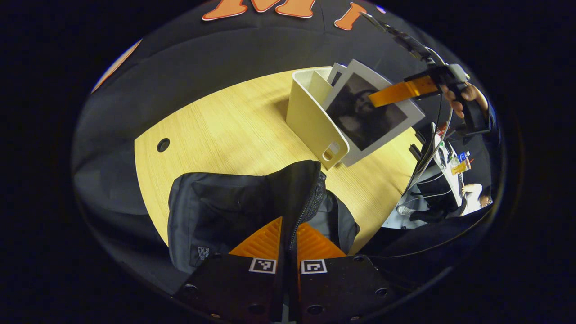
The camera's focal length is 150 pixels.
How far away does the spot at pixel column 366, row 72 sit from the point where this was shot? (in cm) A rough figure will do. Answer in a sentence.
Seen from the camera, the spot at pixel column 366, row 72 lies at a depth of 15 centimeters.
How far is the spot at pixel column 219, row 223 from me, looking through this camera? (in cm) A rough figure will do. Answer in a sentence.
The distance from the camera to the spot at pixel column 219, row 223 is 25 centimeters.
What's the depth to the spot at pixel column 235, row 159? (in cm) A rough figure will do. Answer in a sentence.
From the viewpoint of this photo, the spot at pixel column 235, row 159 is 37 centimeters away.
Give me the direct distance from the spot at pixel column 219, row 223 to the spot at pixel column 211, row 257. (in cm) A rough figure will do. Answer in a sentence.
The actual distance between the spot at pixel column 219, row 223 and the spot at pixel column 211, row 257 is close to 23 centimeters.
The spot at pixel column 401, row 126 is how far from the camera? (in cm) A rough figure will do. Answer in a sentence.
From where the picture was taken, the spot at pixel column 401, row 126 is about 16 centimeters away.
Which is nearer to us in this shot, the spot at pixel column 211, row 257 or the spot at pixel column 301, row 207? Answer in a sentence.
Of the two, the spot at pixel column 211, row 257 and the spot at pixel column 301, row 207, the one nearest the camera is the spot at pixel column 211, row 257.
